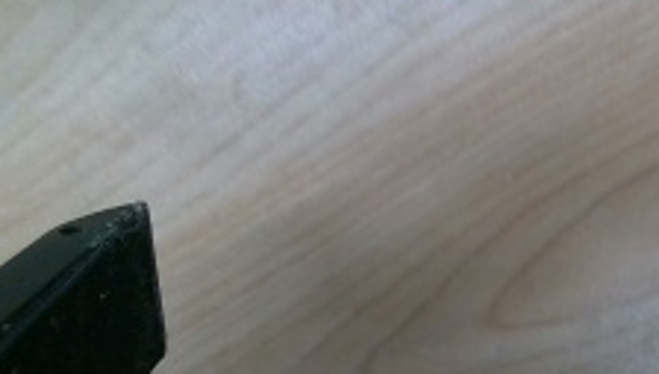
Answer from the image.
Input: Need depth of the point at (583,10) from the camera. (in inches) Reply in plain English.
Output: The point at (583,10) appears at a camera distance of 4.5 in.
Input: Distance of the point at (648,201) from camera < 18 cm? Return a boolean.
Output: true
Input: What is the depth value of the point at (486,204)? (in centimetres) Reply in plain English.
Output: The camera sees the point at (486,204) at a depth of 12.3 cm.
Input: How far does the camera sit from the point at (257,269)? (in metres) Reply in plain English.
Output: The camera is separated from the point at (257,269) by 0.136 m.
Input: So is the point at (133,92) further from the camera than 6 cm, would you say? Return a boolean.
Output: true
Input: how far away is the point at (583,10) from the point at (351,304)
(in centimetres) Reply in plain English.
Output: The distance from the point at (351,304) to the point at (583,10) is 7.3 cm.
